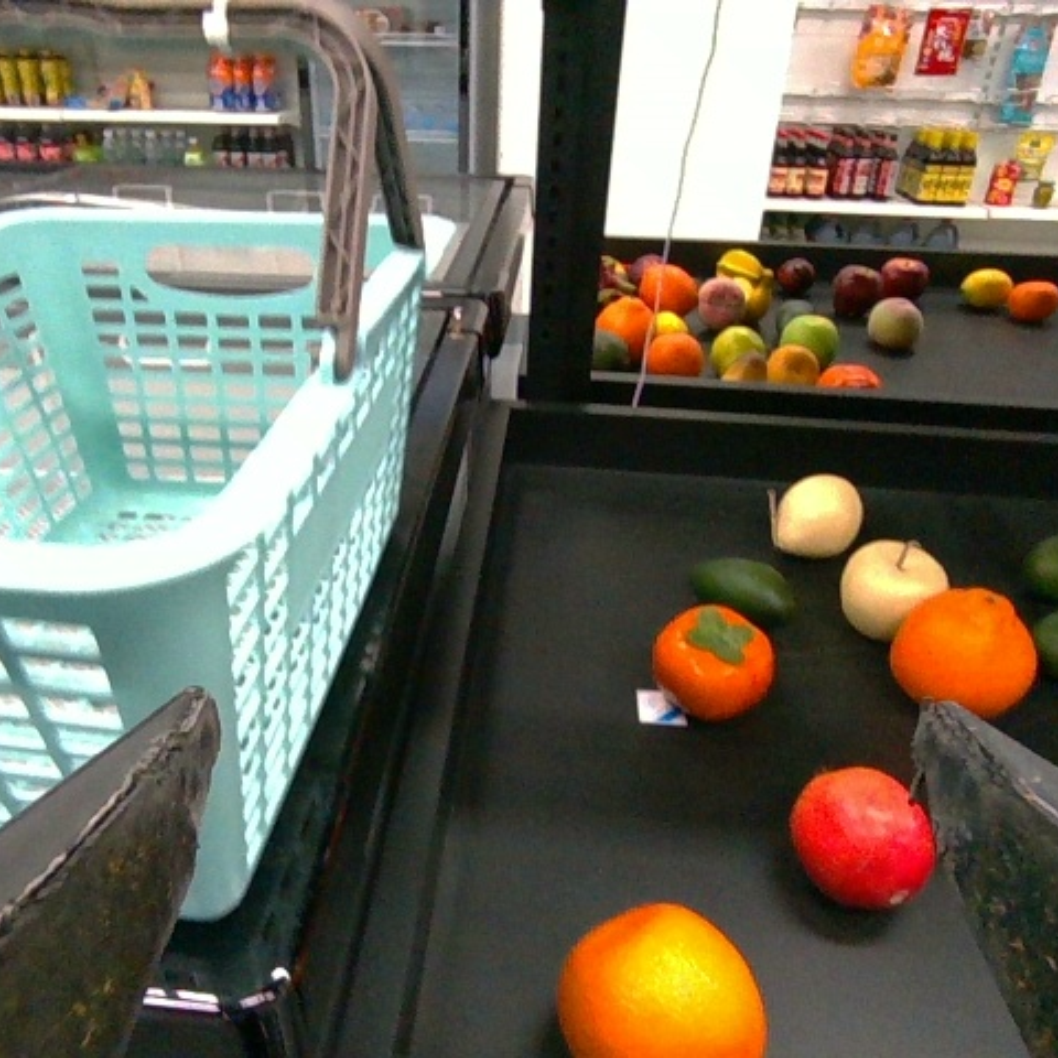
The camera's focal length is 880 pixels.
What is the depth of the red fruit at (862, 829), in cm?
49.3
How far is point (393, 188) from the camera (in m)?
0.348
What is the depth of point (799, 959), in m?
0.488
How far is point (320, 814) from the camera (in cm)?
37.0
